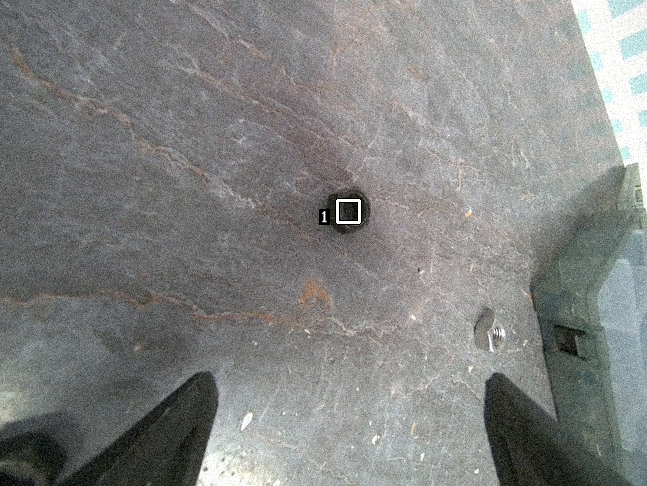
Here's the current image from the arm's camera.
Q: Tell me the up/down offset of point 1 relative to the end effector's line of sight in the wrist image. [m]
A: 0.03 up
